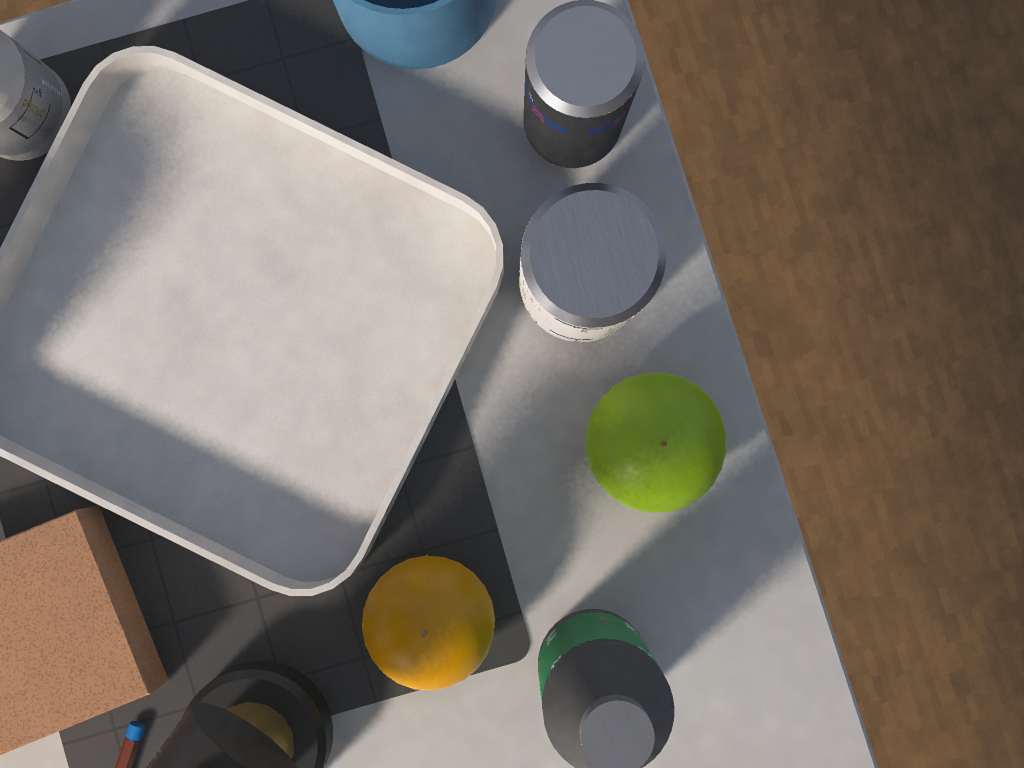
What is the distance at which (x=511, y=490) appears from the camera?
2.487ft

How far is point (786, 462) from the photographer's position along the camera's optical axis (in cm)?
164.1

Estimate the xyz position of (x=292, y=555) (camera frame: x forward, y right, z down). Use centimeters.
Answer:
(75.3, -11.6, 9.1)

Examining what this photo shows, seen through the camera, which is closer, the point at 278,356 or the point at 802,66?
the point at 278,356

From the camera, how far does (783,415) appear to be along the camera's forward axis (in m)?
1.642

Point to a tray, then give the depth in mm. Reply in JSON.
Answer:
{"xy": [233, 319], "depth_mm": 756}

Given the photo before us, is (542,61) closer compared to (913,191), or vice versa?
(542,61)

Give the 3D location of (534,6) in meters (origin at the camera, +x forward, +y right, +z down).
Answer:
(0.765, 0.012, -0.203)

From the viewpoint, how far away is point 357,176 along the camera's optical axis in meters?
0.758

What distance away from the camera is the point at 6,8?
165.5cm

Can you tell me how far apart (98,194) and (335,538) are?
0.732 ft

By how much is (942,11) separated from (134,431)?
123.1cm

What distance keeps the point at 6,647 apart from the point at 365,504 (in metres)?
0.194

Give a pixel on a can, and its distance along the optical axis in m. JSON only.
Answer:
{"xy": [590, 261], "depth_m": 0.639}

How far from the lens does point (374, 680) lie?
754 mm

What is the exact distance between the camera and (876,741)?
5.353 feet

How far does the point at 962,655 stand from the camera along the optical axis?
64.35 inches

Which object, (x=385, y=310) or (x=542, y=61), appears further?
(x=385, y=310)

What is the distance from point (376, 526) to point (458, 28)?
25.4 cm
